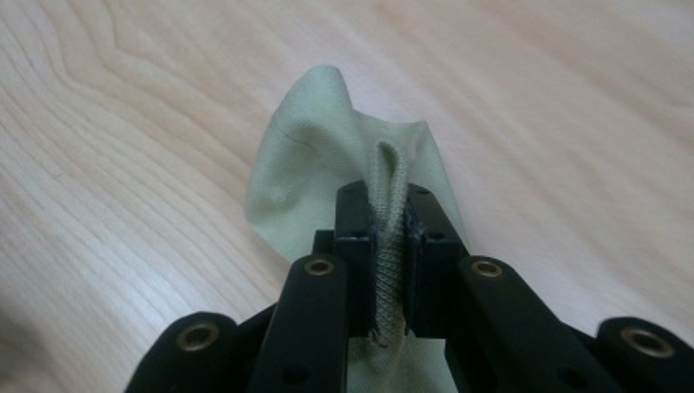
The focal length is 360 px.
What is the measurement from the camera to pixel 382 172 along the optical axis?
9.3cm

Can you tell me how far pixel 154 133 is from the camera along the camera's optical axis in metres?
0.156

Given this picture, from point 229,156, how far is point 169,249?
0.149 ft

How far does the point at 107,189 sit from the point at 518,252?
0.567ft

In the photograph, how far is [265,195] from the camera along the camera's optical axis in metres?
0.101

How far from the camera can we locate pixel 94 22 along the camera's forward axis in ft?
0.566

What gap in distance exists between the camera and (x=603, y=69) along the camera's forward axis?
173 millimetres

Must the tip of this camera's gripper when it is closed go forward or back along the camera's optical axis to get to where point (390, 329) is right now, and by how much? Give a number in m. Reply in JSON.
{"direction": "back", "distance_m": 0.025}

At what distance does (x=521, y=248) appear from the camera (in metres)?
0.146

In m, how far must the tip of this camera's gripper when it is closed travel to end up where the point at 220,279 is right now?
0.069

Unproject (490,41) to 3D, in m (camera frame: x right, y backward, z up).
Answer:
(0.071, -0.176, 0.077)

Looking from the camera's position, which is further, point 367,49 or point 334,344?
point 367,49

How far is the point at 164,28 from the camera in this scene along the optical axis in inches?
6.79

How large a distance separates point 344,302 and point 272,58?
0.141 metres

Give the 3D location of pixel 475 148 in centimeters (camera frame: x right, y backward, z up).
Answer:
(5.8, -15.8, 2.1)

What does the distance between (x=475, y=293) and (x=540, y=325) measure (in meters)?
0.012

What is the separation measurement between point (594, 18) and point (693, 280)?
132 mm

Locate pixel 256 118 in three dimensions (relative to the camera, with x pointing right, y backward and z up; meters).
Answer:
(-0.040, -0.160, 0.035)

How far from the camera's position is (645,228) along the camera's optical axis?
150 millimetres

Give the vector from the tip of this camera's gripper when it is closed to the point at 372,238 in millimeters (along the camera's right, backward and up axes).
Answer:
(-3, 32, -3)

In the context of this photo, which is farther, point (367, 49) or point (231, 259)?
point (367, 49)

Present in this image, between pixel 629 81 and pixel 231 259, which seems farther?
pixel 629 81

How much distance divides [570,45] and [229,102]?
16.9 centimetres

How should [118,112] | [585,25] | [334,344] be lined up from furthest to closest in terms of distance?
[585,25] → [118,112] → [334,344]

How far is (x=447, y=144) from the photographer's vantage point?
158 millimetres

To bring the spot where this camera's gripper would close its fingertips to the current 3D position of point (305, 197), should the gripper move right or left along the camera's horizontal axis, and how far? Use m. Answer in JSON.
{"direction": "left", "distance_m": 0.021}

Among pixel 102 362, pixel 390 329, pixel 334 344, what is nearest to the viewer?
pixel 334 344
